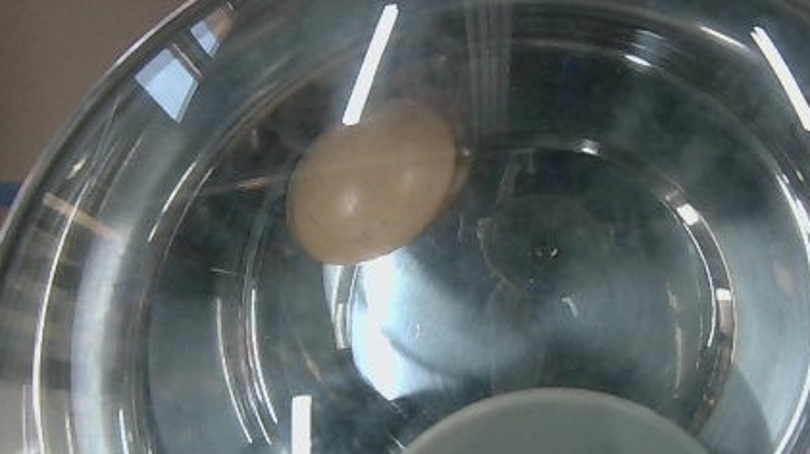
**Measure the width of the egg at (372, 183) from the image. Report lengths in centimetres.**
A gripper closing on the egg at (372, 183) needs an opening of about 5.0cm.

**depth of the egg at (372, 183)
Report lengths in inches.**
The z-distance from the camera to the egg at (372, 183) is 9.4in.

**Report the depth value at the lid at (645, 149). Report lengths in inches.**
The camera is separated from the lid at (645, 149) by 10.0in.

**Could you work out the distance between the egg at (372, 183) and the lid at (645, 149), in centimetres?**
The actual distance between the egg at (372, 183) and the lid at (645, 149) is close to 7.8cm.

